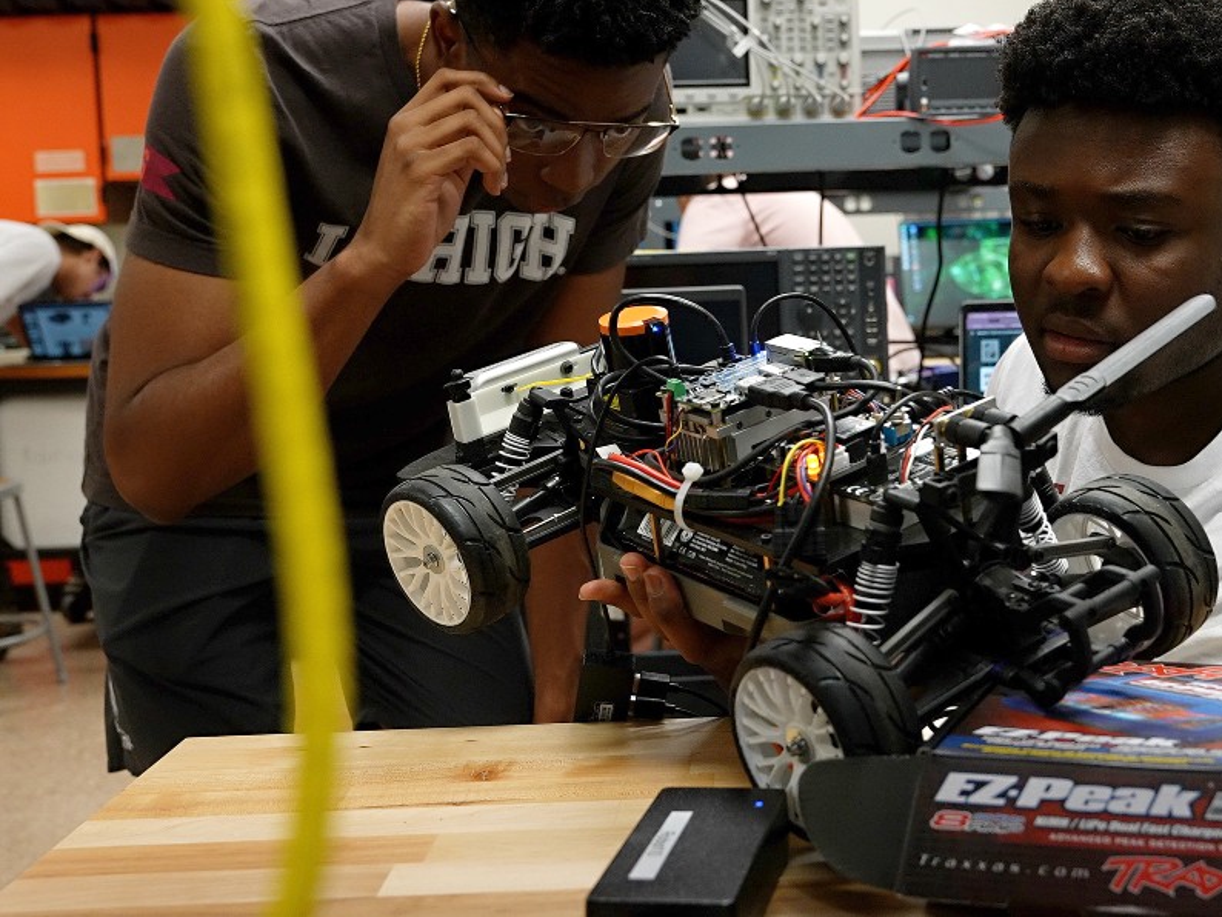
### How far away from the viewer does the rc car chassis sit, in m? Roughly is fine. Leave out the unit.
1.2

### Would you say the rc car chassis is wider than 0.1 metres? Answer yes or no.
yes

### Determine whether the eyeglasses located at (576, 128) is narrower than 0.099 metres. Answer yes or no.
no

### What depth would a depth sensor at the camera report for the eyeglasses located at (576, 128), in m? Roughly is fine. Leave out the unit.
1.6

